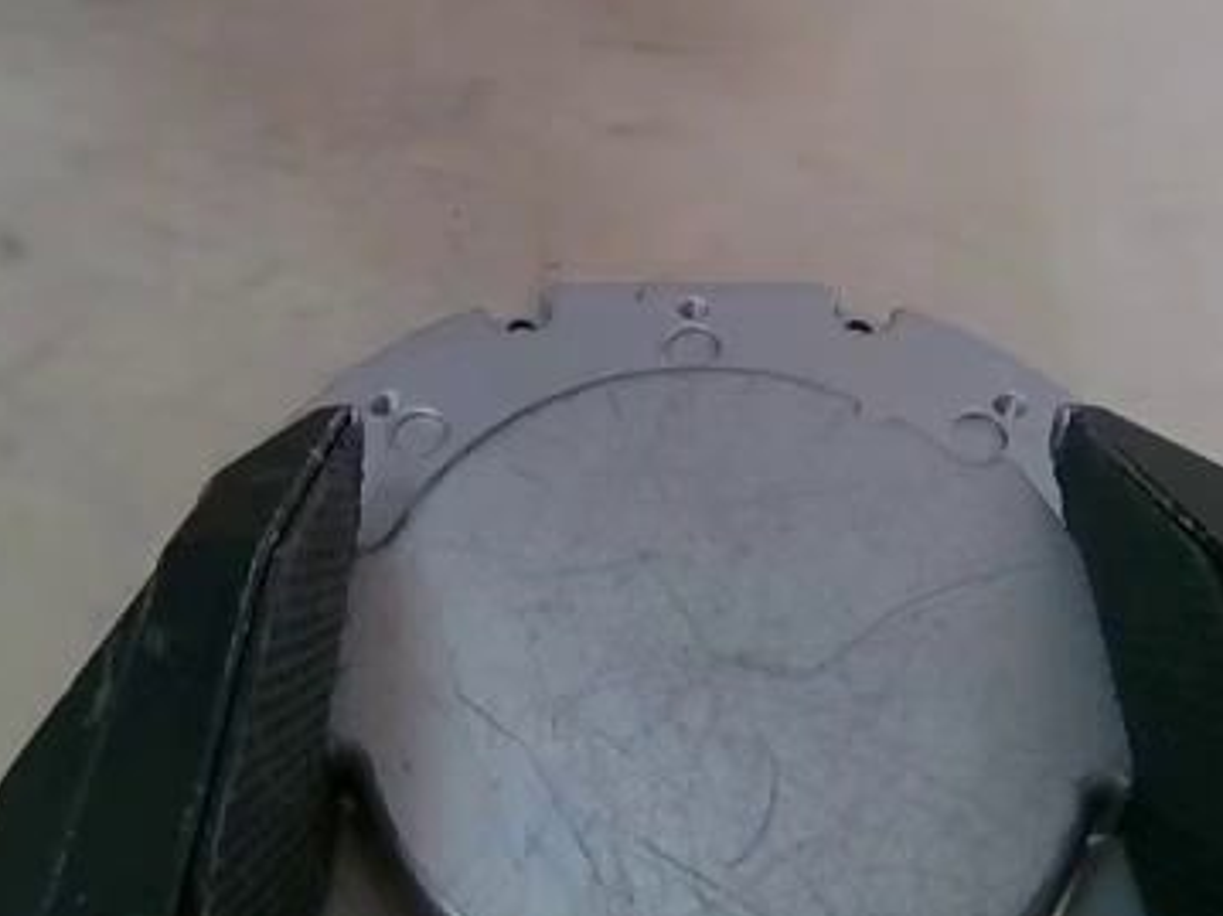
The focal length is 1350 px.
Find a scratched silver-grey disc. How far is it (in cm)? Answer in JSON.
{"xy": [734, 737], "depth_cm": 8.8}
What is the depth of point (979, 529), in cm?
9.9
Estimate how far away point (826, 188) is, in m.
0.155
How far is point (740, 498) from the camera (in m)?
0.101
